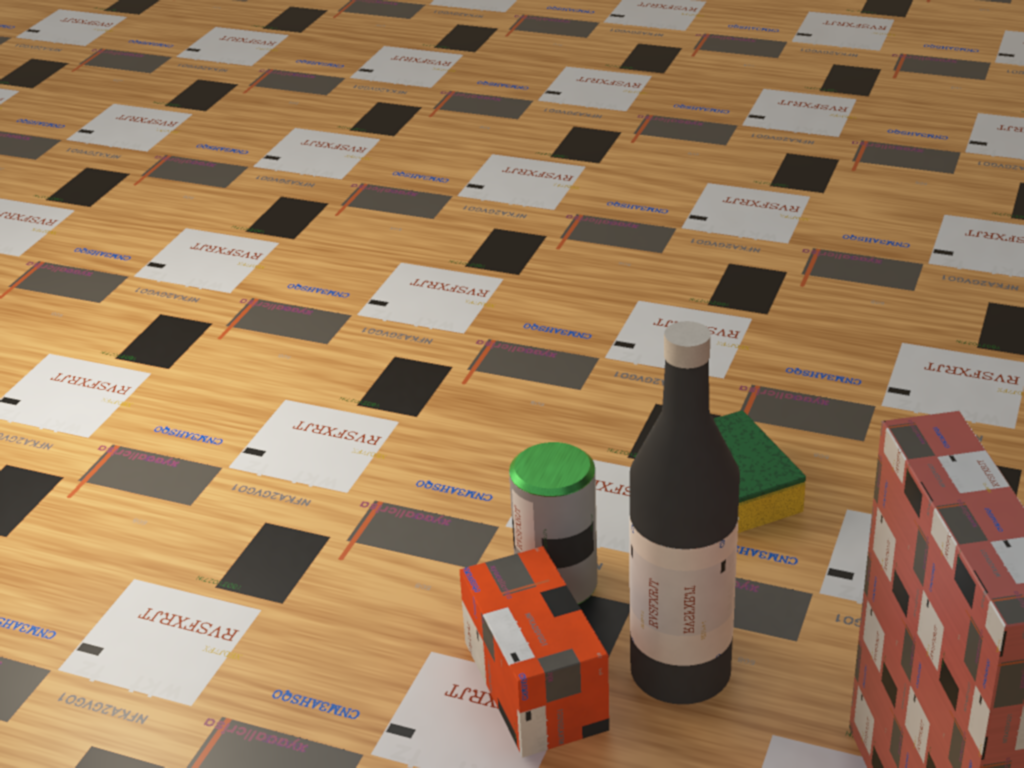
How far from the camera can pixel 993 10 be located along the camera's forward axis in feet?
7.284

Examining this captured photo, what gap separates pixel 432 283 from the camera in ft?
5.531

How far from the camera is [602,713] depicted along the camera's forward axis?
3.757ft

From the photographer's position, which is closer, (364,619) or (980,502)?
(980,502)

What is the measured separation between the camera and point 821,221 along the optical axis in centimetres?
175.6

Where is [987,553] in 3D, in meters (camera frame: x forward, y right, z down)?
(0.888, 0.264, 0.094)

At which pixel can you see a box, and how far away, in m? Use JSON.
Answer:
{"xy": [535, 651], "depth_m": 1.120}

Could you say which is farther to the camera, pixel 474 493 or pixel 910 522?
pixel 474 493

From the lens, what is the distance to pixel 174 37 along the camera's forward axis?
227.5 cm

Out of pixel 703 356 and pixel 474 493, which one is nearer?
pixel 703 356

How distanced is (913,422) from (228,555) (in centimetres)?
61.0

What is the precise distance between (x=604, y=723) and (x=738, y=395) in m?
0.439

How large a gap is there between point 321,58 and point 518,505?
44.95 inches

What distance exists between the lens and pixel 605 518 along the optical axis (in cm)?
135.6

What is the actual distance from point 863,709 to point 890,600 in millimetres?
124

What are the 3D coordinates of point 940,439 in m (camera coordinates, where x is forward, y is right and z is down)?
(0.975, 0.261, 0.034)

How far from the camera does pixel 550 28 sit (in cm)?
224.0

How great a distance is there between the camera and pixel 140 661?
1239mm
